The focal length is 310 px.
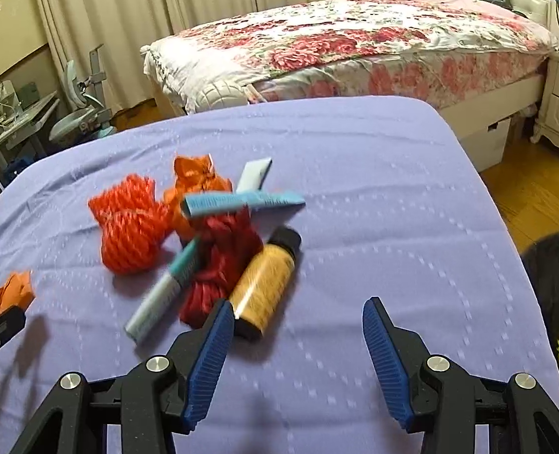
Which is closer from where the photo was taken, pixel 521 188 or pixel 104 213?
pixel 104 213

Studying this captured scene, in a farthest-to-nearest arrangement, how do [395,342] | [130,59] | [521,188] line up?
[130,59], [521,188], [395,342]

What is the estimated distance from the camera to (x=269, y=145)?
29.9 cm

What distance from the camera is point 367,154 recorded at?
0.846ft

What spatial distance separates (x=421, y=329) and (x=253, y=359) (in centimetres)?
8.9

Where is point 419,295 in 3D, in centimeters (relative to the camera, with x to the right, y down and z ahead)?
(7.6, 3.8, 15.5)

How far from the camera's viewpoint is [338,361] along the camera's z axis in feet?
0.459

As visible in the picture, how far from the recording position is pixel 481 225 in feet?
0.583

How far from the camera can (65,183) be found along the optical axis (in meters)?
0.353

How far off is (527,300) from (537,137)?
1747mm

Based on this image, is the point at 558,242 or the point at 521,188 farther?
the point at 521,188

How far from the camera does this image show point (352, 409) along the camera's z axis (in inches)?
4.76

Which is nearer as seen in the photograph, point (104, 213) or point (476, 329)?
point (476, 329)

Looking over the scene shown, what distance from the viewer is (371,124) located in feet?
0.977

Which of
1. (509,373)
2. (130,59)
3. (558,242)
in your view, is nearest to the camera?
(509,373)

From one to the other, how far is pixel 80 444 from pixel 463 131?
118.0 cm

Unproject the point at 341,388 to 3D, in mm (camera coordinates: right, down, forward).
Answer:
(28, 76, 130)

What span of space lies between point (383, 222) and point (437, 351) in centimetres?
9.5

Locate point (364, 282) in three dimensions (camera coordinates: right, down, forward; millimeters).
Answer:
(48, 32, 169)

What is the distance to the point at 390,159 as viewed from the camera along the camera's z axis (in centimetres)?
24.7

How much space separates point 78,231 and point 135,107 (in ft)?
9.148

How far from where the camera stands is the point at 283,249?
180 mm

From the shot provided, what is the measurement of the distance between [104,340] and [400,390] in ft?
0.599
